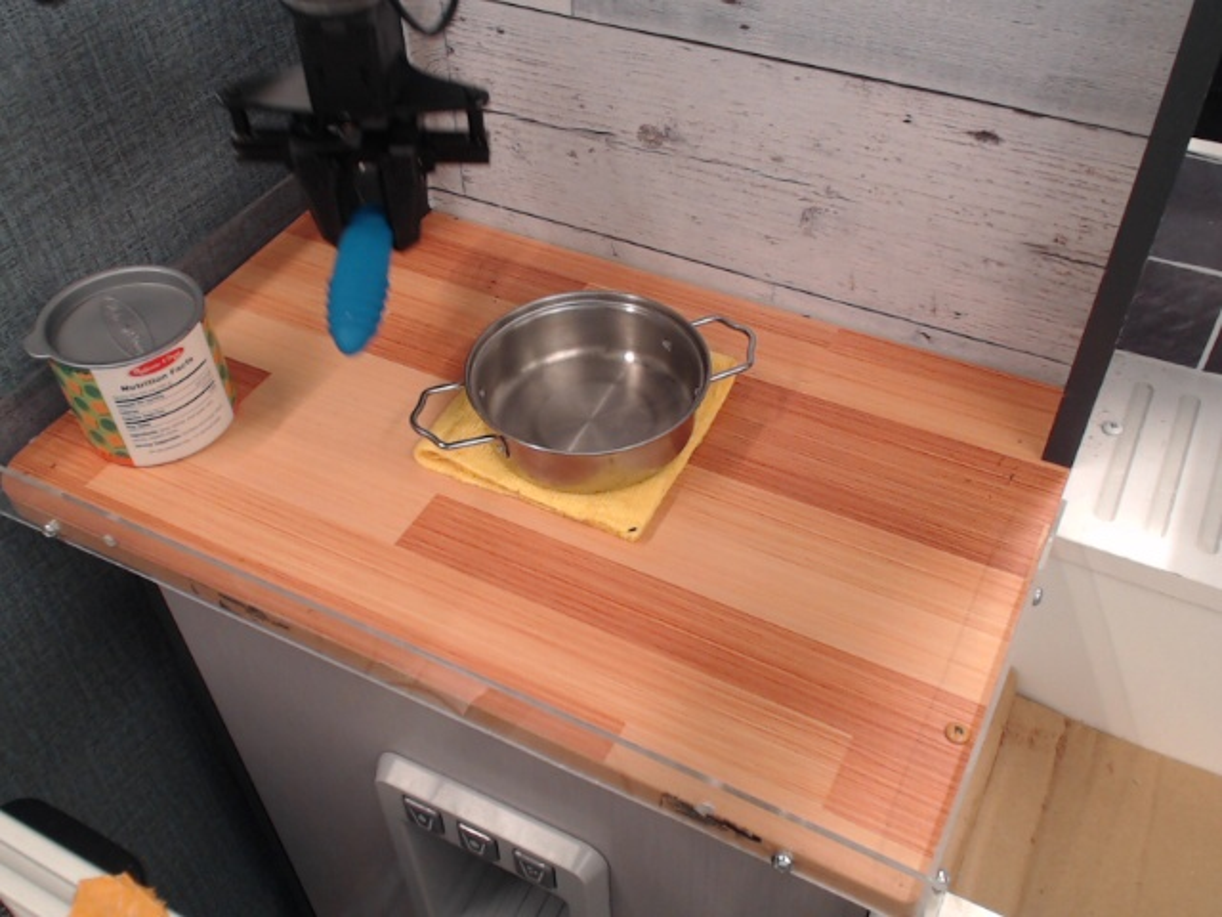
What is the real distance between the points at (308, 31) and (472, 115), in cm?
6.7
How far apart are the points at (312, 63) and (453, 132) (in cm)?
6.2
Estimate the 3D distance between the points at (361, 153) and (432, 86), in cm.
3.9
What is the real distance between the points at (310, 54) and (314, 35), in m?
0.008
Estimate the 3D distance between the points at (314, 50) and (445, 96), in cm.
5.2
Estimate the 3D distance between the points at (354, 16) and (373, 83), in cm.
3.1
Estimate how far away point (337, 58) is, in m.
0.418
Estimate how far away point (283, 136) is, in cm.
45.5
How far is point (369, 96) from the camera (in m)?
0.429
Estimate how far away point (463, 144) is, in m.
0.453
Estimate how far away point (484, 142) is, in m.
0.454
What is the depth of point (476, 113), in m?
0.441
